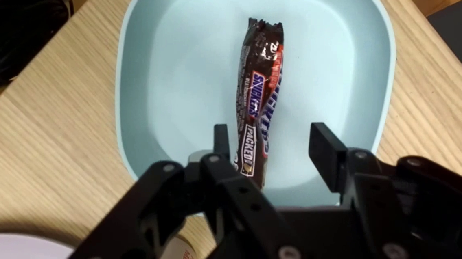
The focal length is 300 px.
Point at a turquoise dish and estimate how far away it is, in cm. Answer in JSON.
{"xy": [192, 67], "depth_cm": 23.2}
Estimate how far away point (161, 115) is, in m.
0.24
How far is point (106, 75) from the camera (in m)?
0.24
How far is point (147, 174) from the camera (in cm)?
11.1
